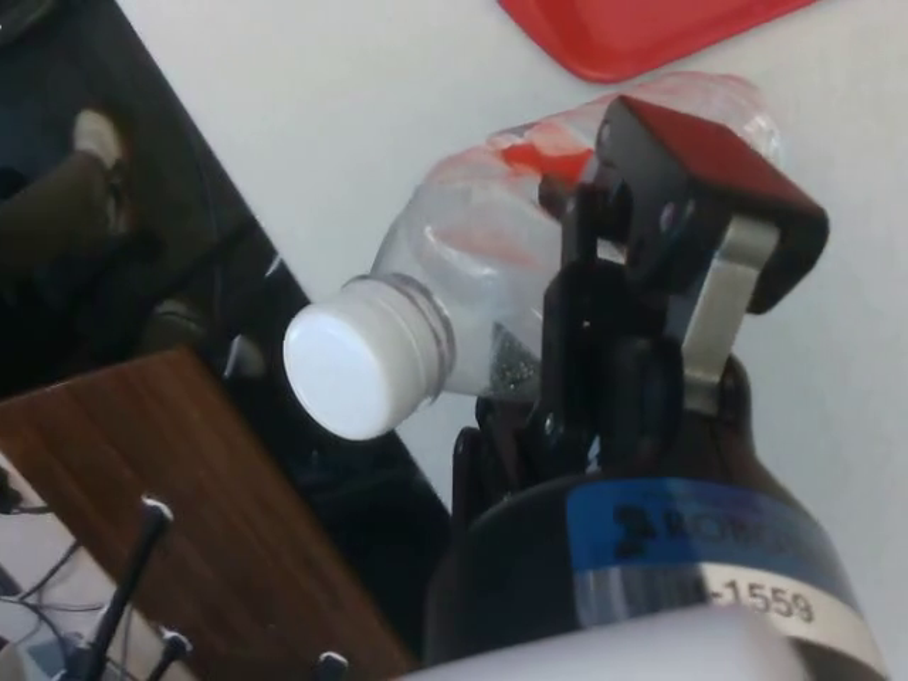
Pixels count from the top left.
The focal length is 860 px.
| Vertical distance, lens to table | 417 millimeters |
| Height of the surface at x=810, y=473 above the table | 0 millimeters |
